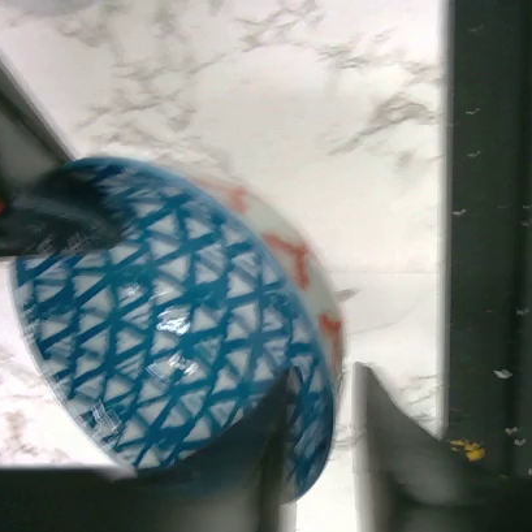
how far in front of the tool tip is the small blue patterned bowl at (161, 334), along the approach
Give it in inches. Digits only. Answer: 1.5
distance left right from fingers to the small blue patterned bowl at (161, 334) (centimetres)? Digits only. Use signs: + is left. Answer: +6.4
